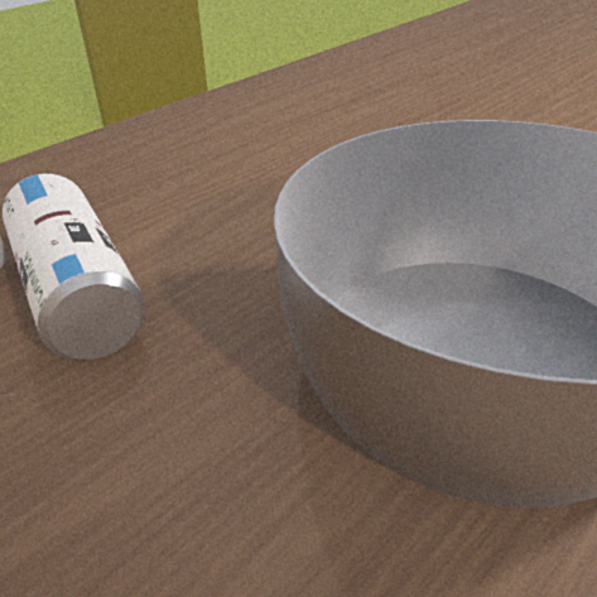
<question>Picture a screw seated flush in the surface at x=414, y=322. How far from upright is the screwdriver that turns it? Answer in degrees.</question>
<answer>0</answer>
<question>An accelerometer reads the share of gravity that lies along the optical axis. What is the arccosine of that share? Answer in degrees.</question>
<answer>52</answer>
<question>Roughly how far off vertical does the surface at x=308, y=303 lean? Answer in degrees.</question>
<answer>1</answer>
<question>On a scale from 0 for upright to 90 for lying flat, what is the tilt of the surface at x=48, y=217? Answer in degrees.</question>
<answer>84</answer>
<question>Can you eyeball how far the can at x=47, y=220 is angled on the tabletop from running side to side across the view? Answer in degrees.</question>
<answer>60</answer>
